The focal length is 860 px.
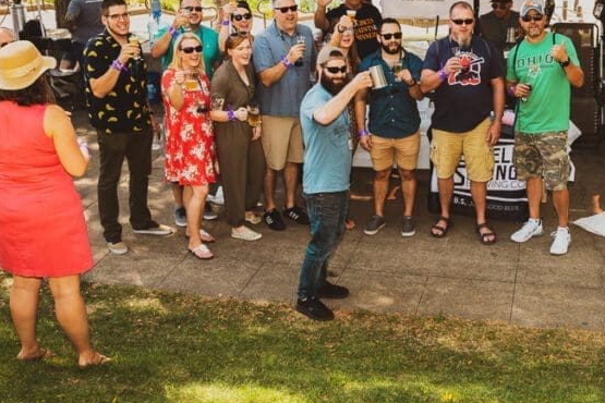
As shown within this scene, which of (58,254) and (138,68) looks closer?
(58,254)

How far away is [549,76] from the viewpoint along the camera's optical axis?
6123 millimetres

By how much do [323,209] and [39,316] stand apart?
1.86 m

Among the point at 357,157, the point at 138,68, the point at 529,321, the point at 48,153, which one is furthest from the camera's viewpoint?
the point at 357,157

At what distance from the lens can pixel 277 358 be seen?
4827 mm

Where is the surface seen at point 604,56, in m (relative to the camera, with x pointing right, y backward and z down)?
(3.65, -10.09, -1.76)

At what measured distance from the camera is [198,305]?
5.72 meters

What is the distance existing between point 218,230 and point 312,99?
2.29 meters

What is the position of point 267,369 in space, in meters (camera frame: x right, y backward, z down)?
(-0.18, -4.68, 0.89)

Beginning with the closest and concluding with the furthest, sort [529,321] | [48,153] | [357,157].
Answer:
[48,153] → [529,321] → [357,157]

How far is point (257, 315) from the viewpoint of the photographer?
554 cm

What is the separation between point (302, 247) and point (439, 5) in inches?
190

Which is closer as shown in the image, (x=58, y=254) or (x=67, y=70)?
(x=58, y=254)

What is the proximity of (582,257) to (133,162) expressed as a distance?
11.2 ft

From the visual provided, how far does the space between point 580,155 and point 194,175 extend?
4.22 m

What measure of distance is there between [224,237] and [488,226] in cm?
210

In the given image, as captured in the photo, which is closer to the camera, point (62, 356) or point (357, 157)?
point (62, 356)

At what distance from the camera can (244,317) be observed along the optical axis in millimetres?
5510

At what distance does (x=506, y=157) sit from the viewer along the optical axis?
6878 mm

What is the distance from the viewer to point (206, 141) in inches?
251

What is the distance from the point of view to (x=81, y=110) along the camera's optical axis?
35.3 ft

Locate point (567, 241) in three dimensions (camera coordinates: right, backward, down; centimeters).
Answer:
(197, -630, 30)

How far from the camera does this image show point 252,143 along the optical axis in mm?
6935
